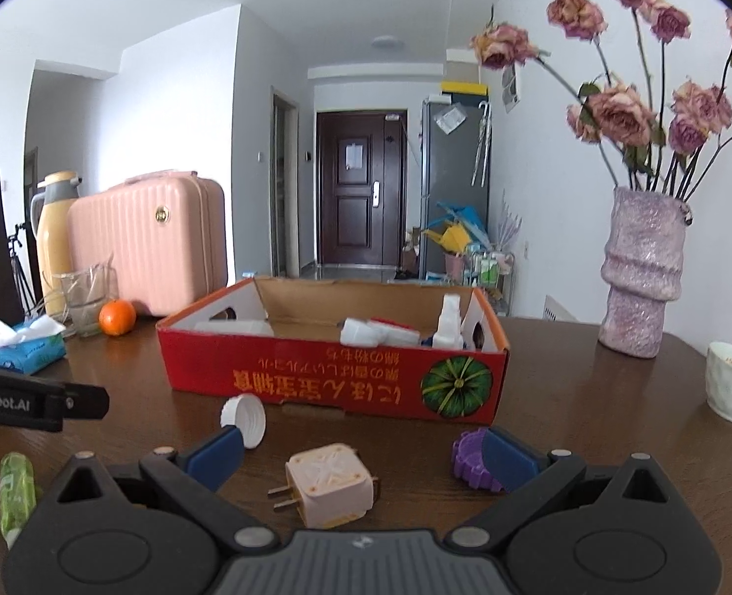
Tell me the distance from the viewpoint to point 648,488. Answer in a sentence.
The depth of point 648,488 is 0.06m.
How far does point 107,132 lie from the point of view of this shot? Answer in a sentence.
Seen from the camera, point 107,132 lies at a depth of 2.62m.
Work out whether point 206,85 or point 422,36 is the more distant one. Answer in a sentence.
Comparing point 422,36 and point 206,85, the more distant object is point 422,36.
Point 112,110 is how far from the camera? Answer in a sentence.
The depth of point 112,110 is 2.56m.
